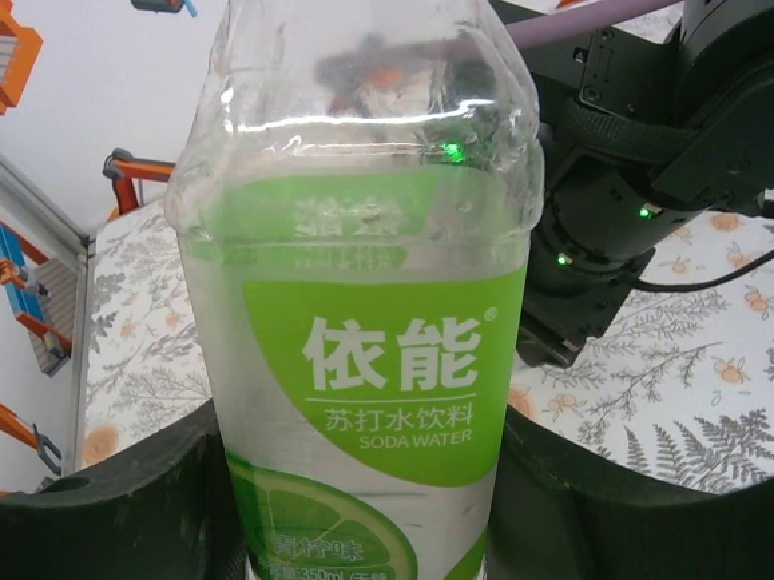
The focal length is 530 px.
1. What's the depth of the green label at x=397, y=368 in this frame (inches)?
3.0
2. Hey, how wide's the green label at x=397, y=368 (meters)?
0.036
